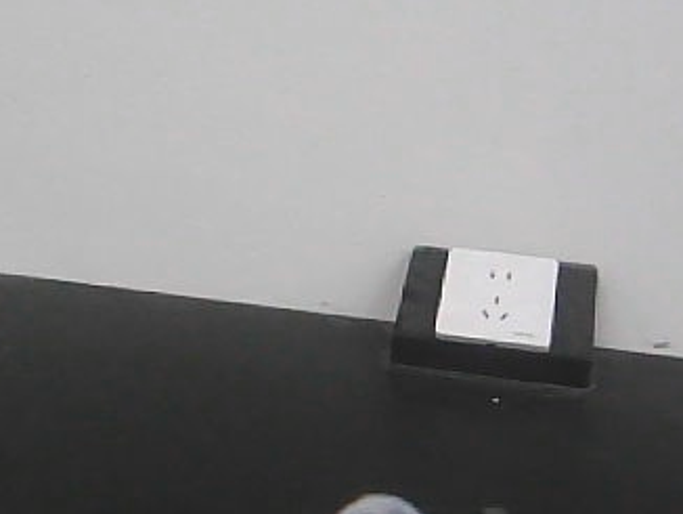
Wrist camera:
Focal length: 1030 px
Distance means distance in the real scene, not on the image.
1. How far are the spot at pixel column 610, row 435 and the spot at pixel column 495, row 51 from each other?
11.6 in.
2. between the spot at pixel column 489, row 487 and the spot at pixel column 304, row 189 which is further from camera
The spot at pixel column 304, row 189.
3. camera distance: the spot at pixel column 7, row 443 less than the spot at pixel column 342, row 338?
Yes.
